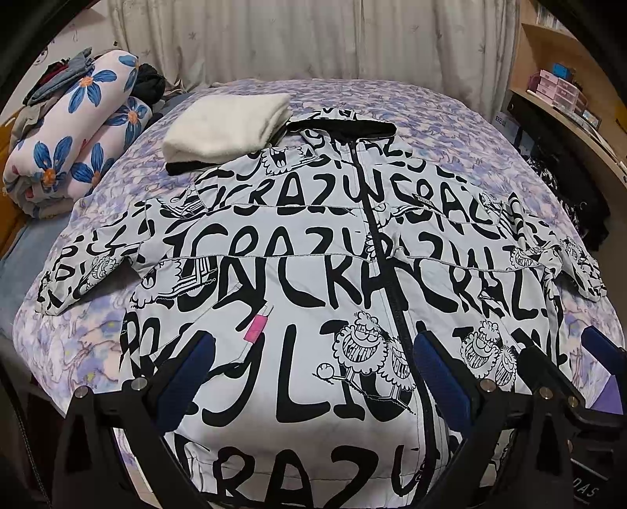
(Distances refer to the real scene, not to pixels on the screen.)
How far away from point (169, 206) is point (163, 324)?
10.10 inches

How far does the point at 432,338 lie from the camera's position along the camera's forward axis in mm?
96

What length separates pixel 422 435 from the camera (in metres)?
0.156

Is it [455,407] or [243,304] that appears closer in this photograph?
[455,407]

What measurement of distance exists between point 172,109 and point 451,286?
127.8 centimetres

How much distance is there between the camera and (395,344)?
23.4 cm

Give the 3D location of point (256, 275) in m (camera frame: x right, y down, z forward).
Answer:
(-0.069, 0.012, 0.295)

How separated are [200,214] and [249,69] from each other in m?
1.259

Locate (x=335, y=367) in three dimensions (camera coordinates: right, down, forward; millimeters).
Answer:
(22, 99, 219)

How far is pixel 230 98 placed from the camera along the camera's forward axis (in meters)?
0.525

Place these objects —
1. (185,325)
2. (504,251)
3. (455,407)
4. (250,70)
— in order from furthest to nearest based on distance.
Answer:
(250,70) > (504,251) > (185,325) > (455,407)

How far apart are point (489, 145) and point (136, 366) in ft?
3.319

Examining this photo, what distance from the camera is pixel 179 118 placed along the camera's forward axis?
0.453m

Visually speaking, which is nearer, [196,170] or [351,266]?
[351,266]

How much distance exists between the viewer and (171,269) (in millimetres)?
293

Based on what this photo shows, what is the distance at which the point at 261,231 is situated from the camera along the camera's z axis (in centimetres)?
34.8

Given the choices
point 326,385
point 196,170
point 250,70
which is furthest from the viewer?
point 250,70

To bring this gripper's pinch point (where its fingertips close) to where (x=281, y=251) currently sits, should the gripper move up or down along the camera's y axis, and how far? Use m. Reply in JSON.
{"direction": "up", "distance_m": 0.053}

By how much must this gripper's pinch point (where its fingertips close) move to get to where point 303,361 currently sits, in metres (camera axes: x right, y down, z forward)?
(-0.009, 0.061, 0.094)

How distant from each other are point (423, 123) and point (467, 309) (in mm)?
652

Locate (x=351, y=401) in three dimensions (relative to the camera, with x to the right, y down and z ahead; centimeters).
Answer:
(3.5, 12.1, 18.9)

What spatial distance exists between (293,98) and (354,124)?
385mm

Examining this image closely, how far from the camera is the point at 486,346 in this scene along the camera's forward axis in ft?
0.705

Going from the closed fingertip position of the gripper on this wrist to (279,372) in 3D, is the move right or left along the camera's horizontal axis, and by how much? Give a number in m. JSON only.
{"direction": "left", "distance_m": 0.031}

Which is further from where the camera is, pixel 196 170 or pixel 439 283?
pixel 196 170

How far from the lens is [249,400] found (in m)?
0.189

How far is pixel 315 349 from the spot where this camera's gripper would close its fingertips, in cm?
11.4
